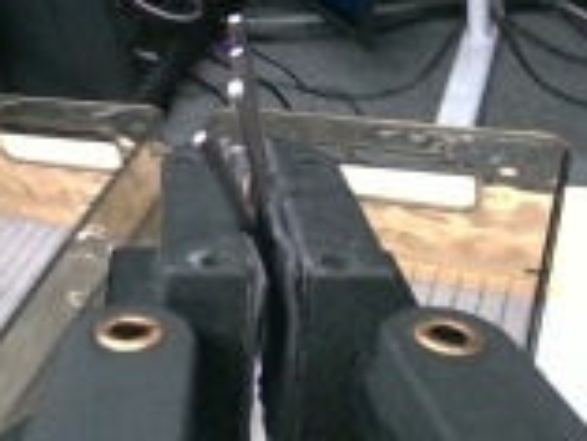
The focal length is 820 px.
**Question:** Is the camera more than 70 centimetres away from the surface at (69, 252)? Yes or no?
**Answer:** No.

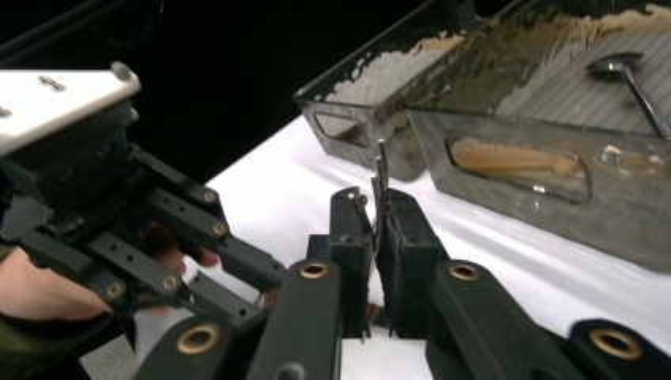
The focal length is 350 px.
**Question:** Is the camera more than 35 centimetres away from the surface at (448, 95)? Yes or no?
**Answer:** No.

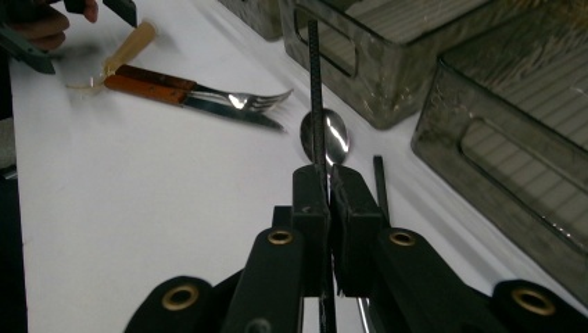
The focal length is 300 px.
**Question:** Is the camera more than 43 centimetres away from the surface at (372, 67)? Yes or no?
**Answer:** No.

